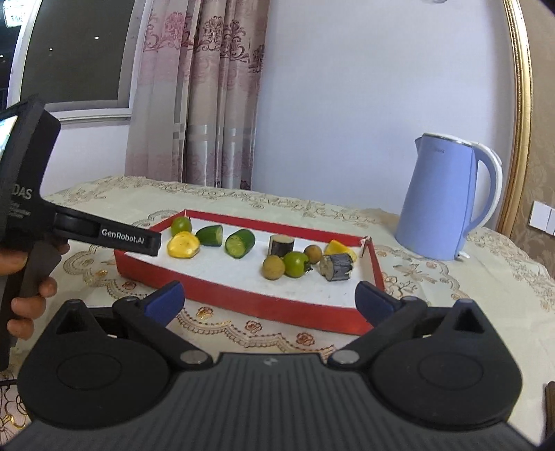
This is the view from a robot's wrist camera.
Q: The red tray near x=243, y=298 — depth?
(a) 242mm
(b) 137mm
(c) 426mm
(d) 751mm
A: a
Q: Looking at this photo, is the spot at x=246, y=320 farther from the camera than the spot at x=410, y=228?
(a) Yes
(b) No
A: b
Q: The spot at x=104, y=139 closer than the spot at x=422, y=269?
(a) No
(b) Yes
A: a
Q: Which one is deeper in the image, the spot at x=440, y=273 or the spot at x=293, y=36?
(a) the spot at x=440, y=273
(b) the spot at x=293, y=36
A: b
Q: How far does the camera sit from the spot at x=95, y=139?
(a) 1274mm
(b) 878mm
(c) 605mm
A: b
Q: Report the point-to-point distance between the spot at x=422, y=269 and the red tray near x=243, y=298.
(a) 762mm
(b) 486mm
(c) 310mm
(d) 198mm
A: c
